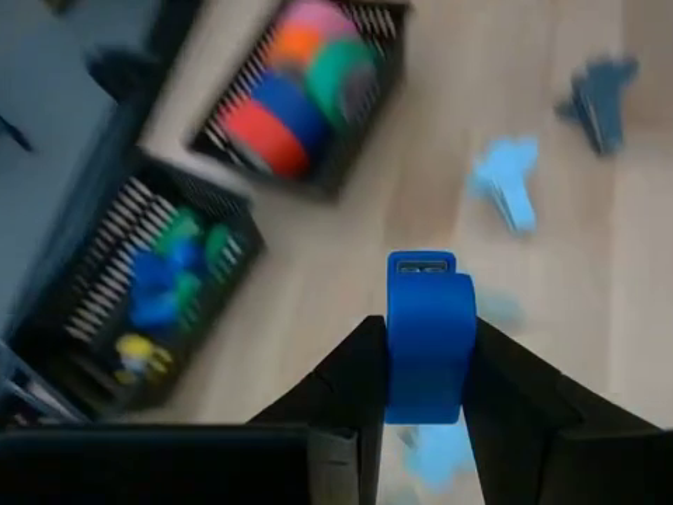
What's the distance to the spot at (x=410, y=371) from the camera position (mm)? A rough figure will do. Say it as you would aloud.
Ninety-one millimetres
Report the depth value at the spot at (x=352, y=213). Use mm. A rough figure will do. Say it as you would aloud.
Three hundred sixteen millimetres
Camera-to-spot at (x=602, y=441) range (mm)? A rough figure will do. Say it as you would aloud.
Forty-six millimetres
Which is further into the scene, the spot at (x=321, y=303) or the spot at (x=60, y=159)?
The spot at (x=60, y=159)
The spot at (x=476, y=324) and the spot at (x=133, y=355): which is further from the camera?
The spot at (x=133, y=355)
